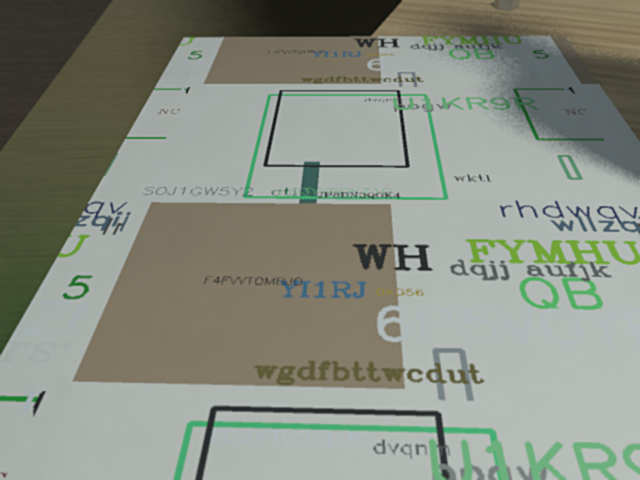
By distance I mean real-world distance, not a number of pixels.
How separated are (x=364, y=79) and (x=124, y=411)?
0.203 m

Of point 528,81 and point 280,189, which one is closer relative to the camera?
point 280,189

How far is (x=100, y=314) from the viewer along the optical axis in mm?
181

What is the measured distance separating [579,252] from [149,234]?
0.140 m

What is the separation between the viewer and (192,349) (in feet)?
0.557

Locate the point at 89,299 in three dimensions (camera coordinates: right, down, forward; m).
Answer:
(-0.069, 0.018, 0.186)

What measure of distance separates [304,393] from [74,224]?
11.0 cm

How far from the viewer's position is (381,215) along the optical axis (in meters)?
0.216

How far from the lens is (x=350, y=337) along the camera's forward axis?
17.2 cm

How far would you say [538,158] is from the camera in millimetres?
243

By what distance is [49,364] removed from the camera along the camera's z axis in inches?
6.56

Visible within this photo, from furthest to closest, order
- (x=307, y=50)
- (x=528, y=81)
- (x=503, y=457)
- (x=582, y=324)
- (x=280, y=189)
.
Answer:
(x=307, y=50) → (x=528, y=81) → (x=280, y=189) → (x=582, y=324) → (x=503, y=457)

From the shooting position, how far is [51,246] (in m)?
0.207

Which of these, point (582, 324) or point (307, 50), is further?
point (307, 50)

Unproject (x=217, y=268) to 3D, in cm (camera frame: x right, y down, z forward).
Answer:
(-3.2, 0.9, 19.6)

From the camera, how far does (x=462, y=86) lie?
29.4 cm

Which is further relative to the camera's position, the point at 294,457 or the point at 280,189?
the point at 280,189

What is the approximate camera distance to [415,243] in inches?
8.01

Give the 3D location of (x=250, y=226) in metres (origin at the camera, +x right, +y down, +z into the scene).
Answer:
(-0.024, -0.005, 0.212)

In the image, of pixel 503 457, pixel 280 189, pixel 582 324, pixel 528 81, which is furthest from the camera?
pixel 528 81

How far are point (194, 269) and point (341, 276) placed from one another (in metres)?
0.046

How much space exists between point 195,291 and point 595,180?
0.150 m

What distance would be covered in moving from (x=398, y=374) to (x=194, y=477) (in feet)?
0.184
